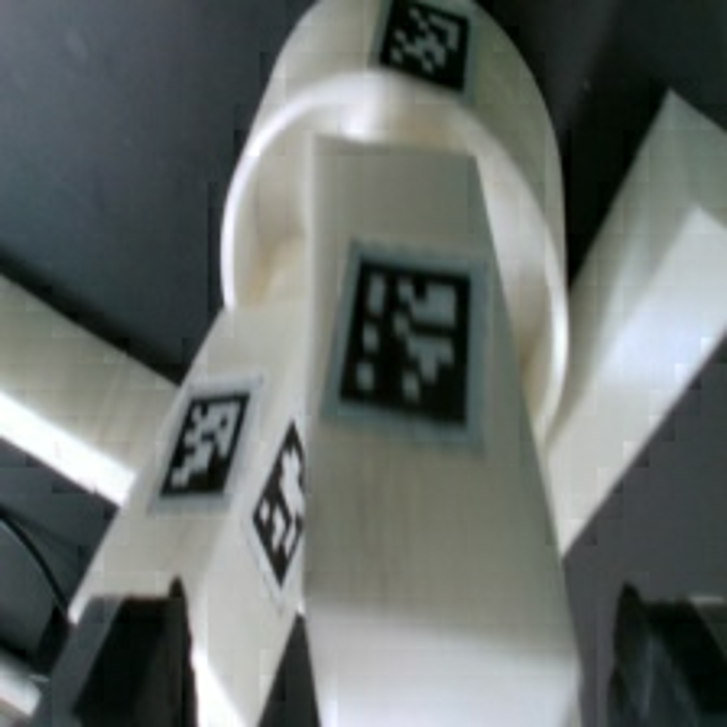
how far the spot at pixel (290, 449) from the tagged leg @ (407, 391)

approximately 6.9 cm

What's the z-distance of the spot at pixel (485, 137) from the camera?

approximately 11.5 cm

distance from the spot at pixel (436, 176) to the spot at pixel (637, 271)?

approximately 6.2 cm

